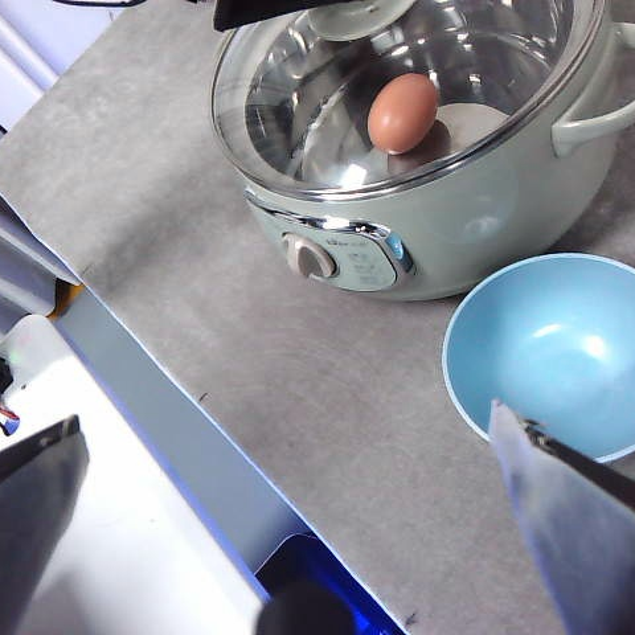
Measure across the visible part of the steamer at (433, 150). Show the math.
Actual size: about 23.2 cm
Opposite edges: (226, 150), (614, 150)
Size in pixels = 614 - 226 = 388 px
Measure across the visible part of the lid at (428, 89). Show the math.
Actual size: about 21.5 cm
Opposite edges: (213, 113), (568, 74)
Size in pixels = sqrt((568 - 213)^2 + (113 - 74)^2) = 357 px
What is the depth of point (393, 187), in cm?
30.7
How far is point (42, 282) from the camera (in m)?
1.68
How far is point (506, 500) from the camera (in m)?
0.34
